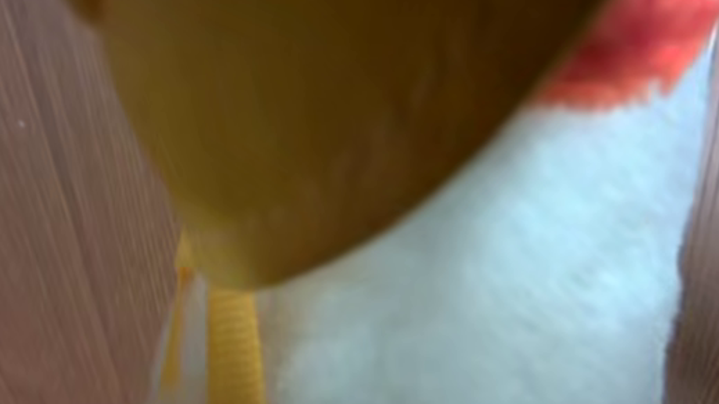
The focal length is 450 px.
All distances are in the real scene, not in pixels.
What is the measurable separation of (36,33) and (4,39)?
0.081 feet

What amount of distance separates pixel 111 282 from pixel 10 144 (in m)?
0.129

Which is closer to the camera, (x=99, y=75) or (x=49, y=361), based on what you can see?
(x=99, y=75)

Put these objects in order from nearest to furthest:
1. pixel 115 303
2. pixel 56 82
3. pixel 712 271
pixel 712 271 < pixel 56 82 < pixel 115 303

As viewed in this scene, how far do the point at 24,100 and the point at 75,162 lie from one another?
52 mm

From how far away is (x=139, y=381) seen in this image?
0.432 meters

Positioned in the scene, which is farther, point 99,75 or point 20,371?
point 20,371

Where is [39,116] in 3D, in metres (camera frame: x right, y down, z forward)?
(-0.230, -0.061, 0.335)

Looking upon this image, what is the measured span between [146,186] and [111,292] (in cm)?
11.3

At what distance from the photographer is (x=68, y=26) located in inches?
12.03

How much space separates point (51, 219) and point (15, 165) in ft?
0.155

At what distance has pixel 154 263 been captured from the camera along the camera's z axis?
372 millimetres

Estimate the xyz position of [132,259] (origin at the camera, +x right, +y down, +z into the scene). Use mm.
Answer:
(-184, 47, 374)

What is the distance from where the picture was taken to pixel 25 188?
363 millimetres

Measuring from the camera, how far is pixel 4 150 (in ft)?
1.153

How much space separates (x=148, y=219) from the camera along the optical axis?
356 mm

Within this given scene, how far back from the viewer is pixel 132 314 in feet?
1.308

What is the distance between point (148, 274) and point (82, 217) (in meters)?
0.067

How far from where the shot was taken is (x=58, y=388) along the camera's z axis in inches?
17.81

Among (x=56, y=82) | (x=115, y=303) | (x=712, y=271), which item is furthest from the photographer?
(x=115, y=303)

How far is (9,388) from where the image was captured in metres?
0.463

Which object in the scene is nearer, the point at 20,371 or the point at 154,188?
the point at 154,188

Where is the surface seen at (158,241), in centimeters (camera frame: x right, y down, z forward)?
(-15.8, 3.1, 36.3)
